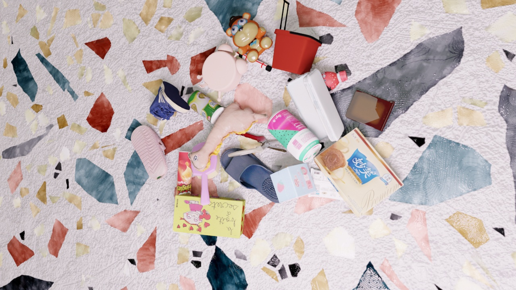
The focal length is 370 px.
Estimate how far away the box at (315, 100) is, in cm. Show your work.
Edge pixels: (302, 74), (335, 141)
Real size across the line of sight ≈ 21.4 cm
Size in the image = √((335 − 302)² + (141 − 74)²) = 75 px
Distance from the camera = focal length × real size ÷ size in the image = 370 × 21.4 ÷ 75 = 105.6 cm
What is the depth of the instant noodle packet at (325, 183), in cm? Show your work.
Edge pixels: (308, 195), (340, 195)
Real size across the line of sight ≈ 9.5 cm
Size in the image = 340 − 308 = 32 px
Distance from the camera = focal length × real size ÷ size in the image = 370 × 9.5 ÷ 32 = 109.8 cm
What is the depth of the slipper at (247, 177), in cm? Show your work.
Edge pixels: (220, 158), (278, 201)
Real size across the line of sight ≈ 23.0 cm
Size in the image = √((278 − 220)² + (201 − 158)²) = 72 px
Distance from the camera = focal length × real size ÷ size in the image = 370 × 23.0 ÷ 72 = 118.2 cm
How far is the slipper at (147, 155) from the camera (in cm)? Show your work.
Edge pixels: (138, 126), (164, 175)
Real size across the line of sight ≈ 19.9 cm
Size in the image = √((164 − 138)² + (175 − 126)²) = 55 px
Distance from the camera = focal length × real size ÷ size in the image = 370 × 19.9 ÷ 55 = 133.9 cm
